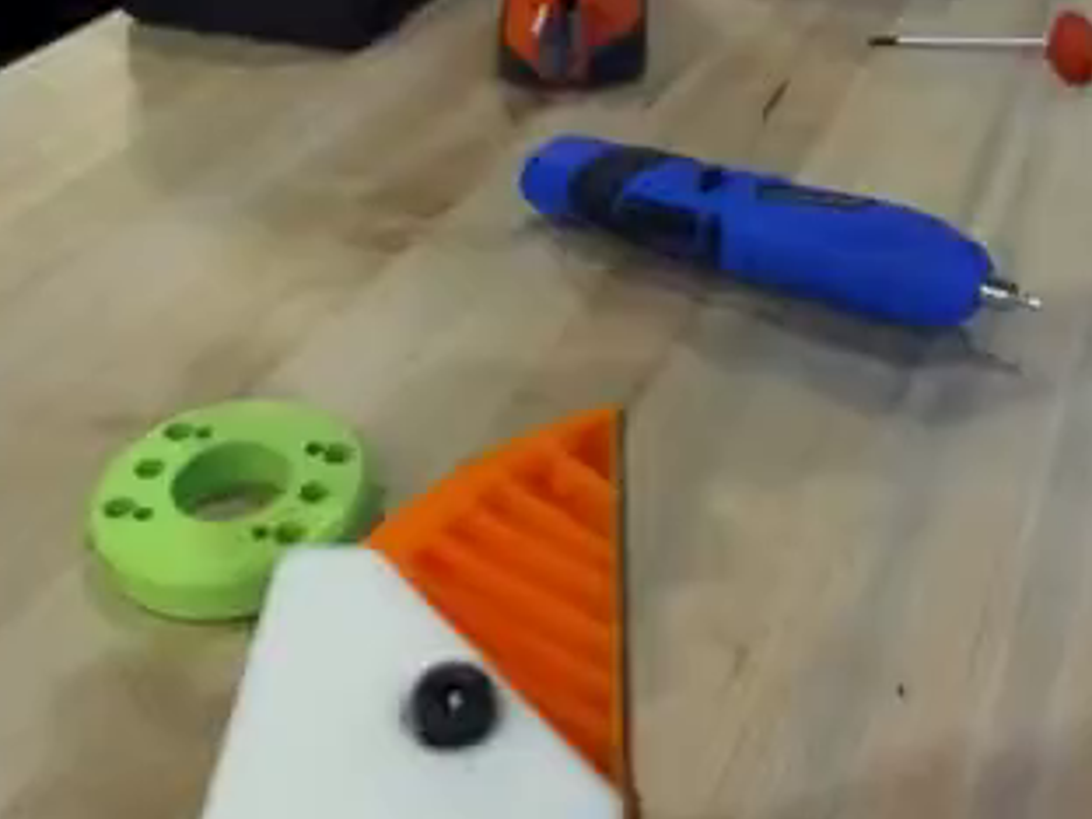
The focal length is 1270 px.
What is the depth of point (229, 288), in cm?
53.3
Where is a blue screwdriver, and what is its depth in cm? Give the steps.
Position in the image: (852, 253)
Edges: (525, 165), (1039, 302)
Size in pixels = sqrt((1039 - 525)**2 + (302 - 165)**2) = 532 px
Physical size ~ 22.3 cm
Distance = focal length * physical size / size in pixels = 1270 * 22.3 / 532 = 53.2 cm
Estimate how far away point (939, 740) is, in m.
0.348
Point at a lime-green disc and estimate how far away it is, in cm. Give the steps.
Position in the image: (239, 484)
Edges: (120, 583), (337, 423)
Size in pixels = sqrt((337 - 120)**2 + (583 - 423)**2) = 270 px
Physical size ~ 8.5 cm
Distance = focal length * physical size / size in pixels = 1270 * 8.5 / 270 = 40.0 cm
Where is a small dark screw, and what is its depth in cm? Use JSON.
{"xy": [456, 691], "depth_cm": 13.1}
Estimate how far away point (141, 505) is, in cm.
39.7
